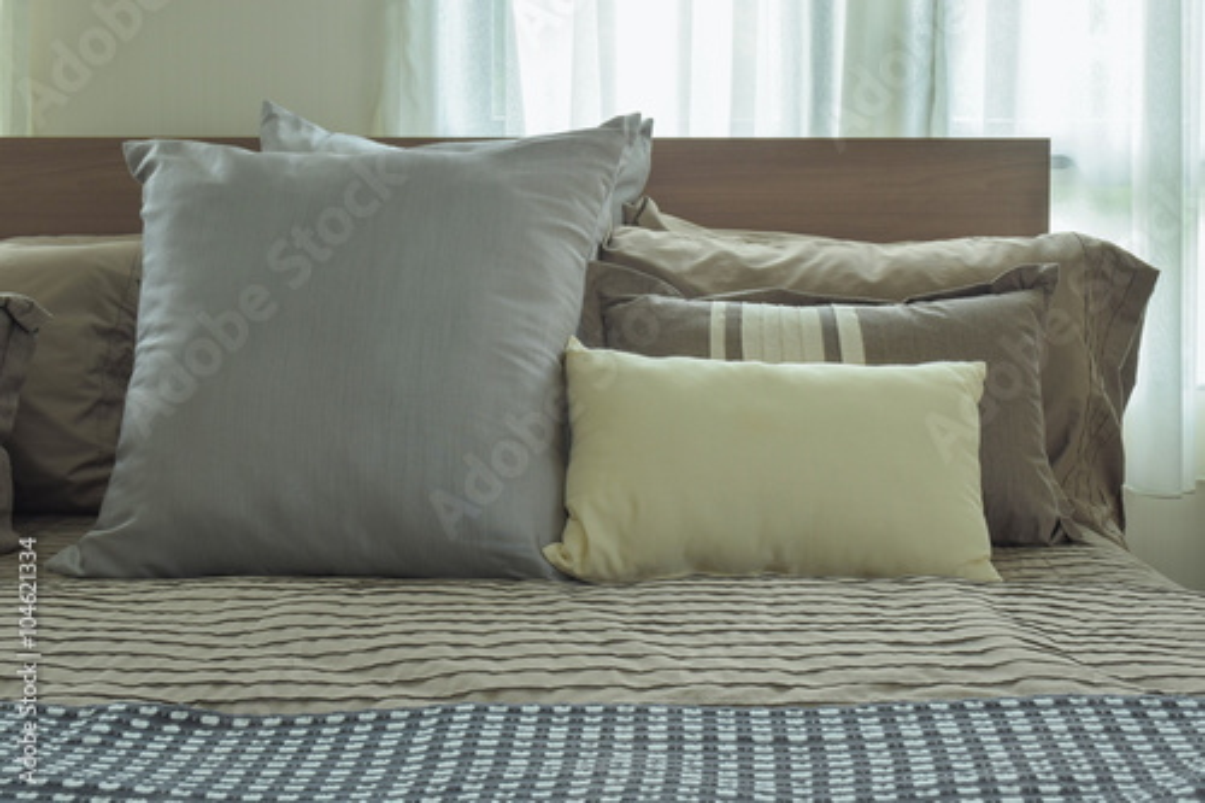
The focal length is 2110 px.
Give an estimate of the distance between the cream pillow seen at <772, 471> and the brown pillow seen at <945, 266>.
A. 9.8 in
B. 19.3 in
B. 19.3 in
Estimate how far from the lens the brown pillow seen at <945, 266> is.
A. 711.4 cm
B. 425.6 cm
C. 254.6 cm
C. 254.6 cm
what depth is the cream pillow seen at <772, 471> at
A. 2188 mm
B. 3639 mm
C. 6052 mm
A. 2188 mm
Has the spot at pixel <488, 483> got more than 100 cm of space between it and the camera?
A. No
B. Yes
B. Yes
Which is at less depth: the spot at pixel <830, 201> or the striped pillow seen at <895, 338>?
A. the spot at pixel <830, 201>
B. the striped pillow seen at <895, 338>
B. the striped pillow seen at <895, 338>
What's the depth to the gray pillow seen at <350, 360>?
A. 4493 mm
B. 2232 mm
B. 2232 mm
